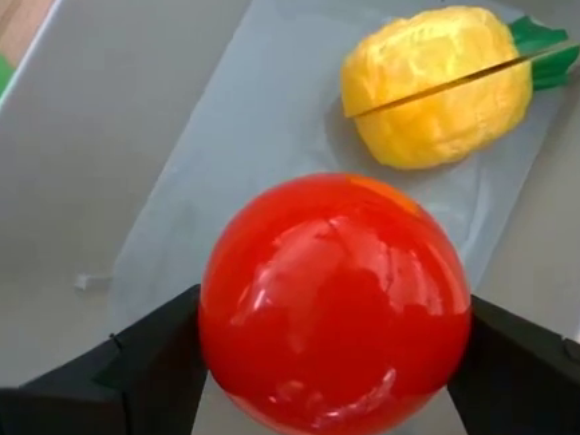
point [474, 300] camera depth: 93 millimetres
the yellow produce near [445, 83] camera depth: 128 millimetres
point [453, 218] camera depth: 162 millimetres
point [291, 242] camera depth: 78 millimetres
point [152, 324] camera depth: 78 millimetres
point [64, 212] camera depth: 120 millimetres
